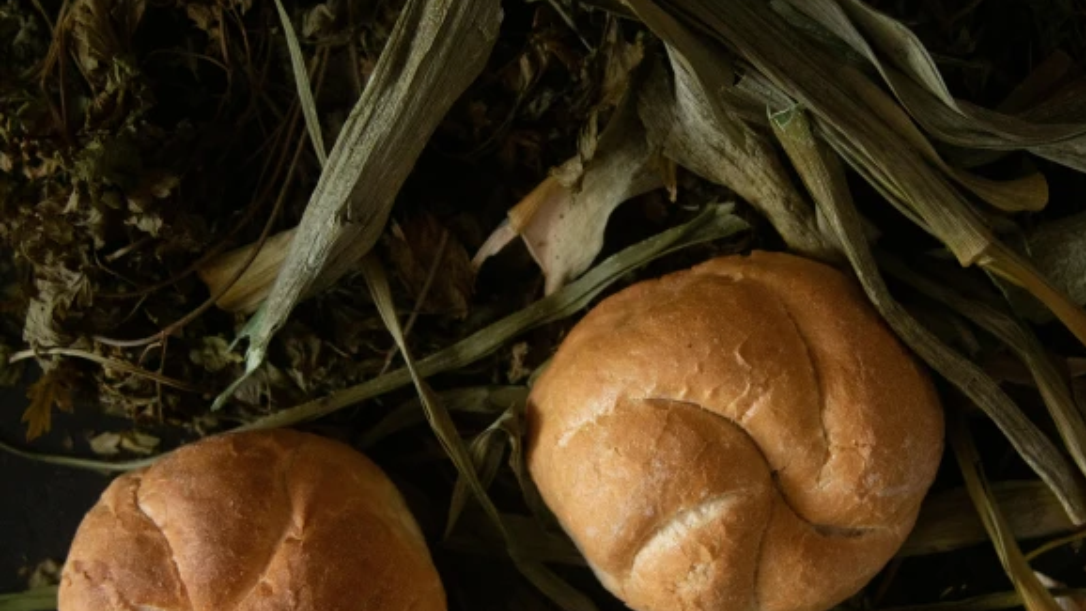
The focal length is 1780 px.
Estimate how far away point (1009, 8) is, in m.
0.45
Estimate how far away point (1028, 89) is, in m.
0.44
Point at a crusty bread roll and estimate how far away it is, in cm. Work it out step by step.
Location: (735, 440)
Edge pixels: (528, 459), (942, 425)
Apparent size = √((942 − 528)² + (459 − 425)²) = 415 px
Physical size ≈ 9.9 cm
Distance = focal length × physical size / apparent size = 1780 × 9.9 / 415 = 42.5 cm
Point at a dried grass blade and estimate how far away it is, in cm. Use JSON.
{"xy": [900, 49], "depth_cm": 42.1}
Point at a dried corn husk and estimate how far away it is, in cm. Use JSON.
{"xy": [429, 31], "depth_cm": 41.5}
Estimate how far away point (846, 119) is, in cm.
42.2
